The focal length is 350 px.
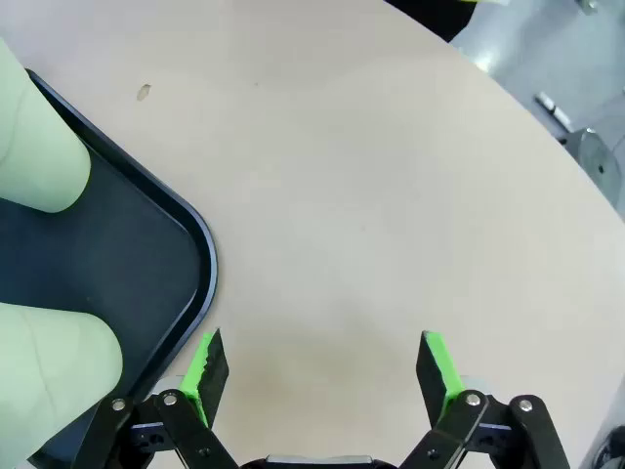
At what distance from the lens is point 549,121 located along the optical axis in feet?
4.697

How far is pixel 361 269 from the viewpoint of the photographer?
26.0 cm

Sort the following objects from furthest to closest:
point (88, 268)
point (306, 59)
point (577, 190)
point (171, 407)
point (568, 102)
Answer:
point (568, 102) → point (577, 190) → point (306, 59) → point (88, 268) → point (171, 407)

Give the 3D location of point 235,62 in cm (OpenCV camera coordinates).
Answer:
(-6.9, -16.1, 27.2)

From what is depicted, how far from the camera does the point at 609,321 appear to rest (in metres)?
0.292

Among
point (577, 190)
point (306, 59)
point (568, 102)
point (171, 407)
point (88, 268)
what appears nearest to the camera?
point (171, 407)

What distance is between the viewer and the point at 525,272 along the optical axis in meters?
0.281

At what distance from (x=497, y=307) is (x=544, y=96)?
68.69 inches

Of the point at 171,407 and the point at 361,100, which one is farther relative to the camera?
the point at 361,100

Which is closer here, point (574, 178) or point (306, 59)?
point (306, 59)

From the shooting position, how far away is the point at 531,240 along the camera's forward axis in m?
0.287

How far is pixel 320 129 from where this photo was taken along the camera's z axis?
0.893 feet

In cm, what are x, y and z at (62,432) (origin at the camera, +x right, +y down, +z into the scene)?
(-20.6, 15.0, 20.5)

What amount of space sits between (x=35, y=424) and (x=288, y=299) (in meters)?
0.183

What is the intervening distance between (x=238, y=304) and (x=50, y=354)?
136 mm

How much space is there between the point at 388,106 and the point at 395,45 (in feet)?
0.250

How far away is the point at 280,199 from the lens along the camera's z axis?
25.9 cm

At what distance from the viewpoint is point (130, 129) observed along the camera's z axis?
0.251 metres

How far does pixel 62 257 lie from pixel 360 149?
10.03 inches

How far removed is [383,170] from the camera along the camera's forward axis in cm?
27.4

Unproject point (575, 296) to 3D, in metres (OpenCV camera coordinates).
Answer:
(0.264, 0.049, 0.287)

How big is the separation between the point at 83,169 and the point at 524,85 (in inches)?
74.99

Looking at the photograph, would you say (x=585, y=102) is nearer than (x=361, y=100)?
No
